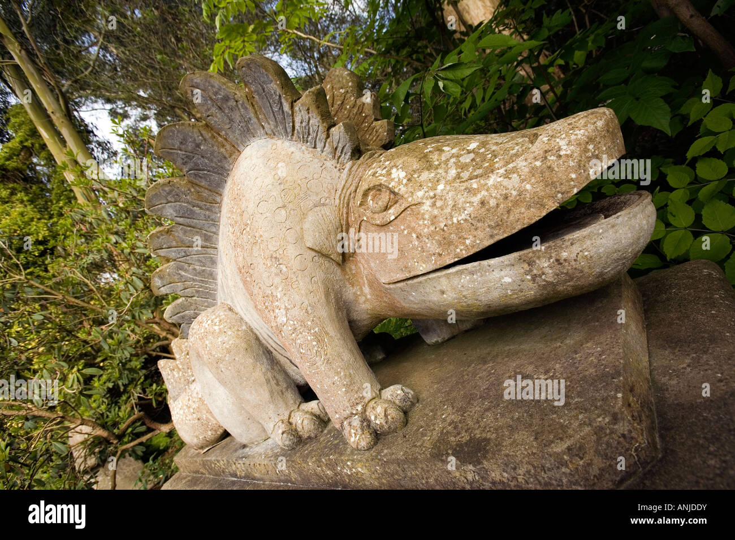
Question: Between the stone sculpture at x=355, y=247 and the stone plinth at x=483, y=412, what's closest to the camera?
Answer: the stone plinth

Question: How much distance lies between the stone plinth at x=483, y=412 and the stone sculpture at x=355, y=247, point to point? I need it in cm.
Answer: about 43.9 centimeters

